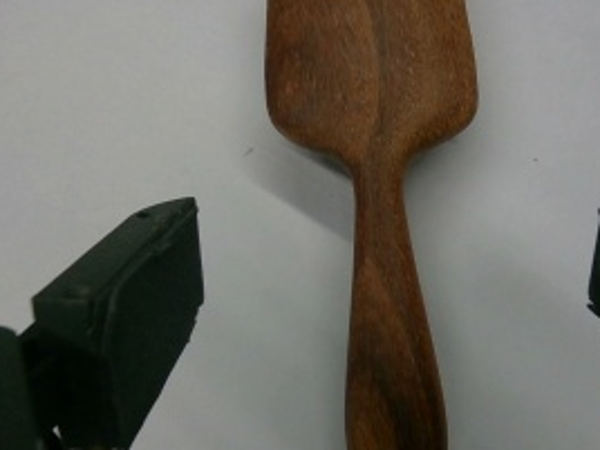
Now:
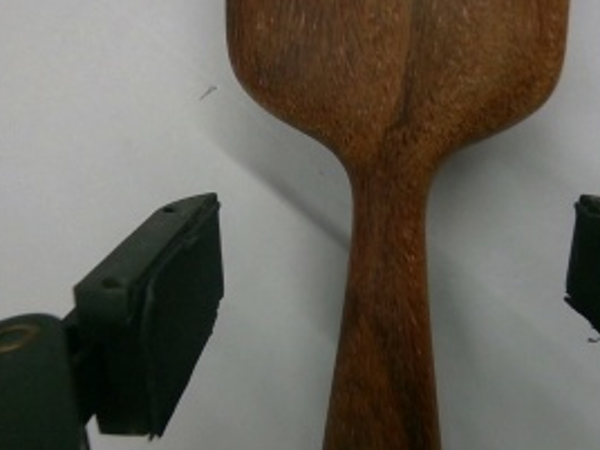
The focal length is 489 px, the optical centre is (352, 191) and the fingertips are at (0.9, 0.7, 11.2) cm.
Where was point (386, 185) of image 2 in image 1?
[374, 171]
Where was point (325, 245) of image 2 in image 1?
[336, 242]
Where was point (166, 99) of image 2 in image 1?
[219, 158]
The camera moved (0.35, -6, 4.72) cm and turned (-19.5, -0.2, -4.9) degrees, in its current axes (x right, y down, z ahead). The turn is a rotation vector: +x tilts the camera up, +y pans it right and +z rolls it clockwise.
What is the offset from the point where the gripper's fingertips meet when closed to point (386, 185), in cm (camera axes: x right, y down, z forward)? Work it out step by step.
Same point in image 1: (374, 171)
Lens distortion: small
Without the rotation = (374, 171) rotated by (19.5, 0.2, 4.9) degrees = (387, -3)
Shift in y = -3 - 185 = -188 px
Pixels from centre = -3 - 191 = -194 px
Depth = (focal length * move down - pixels from centre * move ahead) / shift = (489 * (-6) - (-194) * 4.72) / (-188) = (-2934 - (-915.68)) / (-188) = -2018.32 / (-188) = 10.7 cm
Right of the camera = (x - centre x) * depth / focal length = (386 - 352) * 10.7 / 489 = 0.7 cm
Down from the camera = (y - centre y) * depth / focal length = (185 - 191) * 10.7 / 489 = -0.1 cm
Offset = (right, down, depth) - fingertips = (0.7, -0.1, 10.7) - (0.9, 0.7, 11.2) = (-0.2, -0.8, -0.5) cm
Would the fingertips close on that exact spot? yes
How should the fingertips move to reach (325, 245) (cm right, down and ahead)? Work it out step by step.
Same point in image 1: (336, 242)
Lens distortion: small
Without the rotation = (336, 242) rotated by (19.5, 0.2, 4.9) degrees = (340, 72)
Shift in y = 72 - 245 = -173 px
Pixels from centre = 72 - 191 = -119 px
Depth = (focal length * move down - pixels from centre * move ahead) / shift = (489 * (-6) - (-119) * 4.72) / (-173) = (-2934 - (-561.68)) / (-173) = -2372.32 / (-173) = 13.7 cm
Right of the camera = (x - centre x) * depth / focal length = (325 - 352) * 13.7 / 489 = -0.8 cm
Down from the camera = (y - centre y) * depth / focal length = (245 - 191) * 13.7 / 489 = 1.5 cm
Offset = (right, down, depth) - fingertips = (-0.8, 1.5, 13.7) - (0.9, 0.7, 11.2) = (-1.7, 0.8, 2.5) cm
Would the fingertips close on that exact spot? no
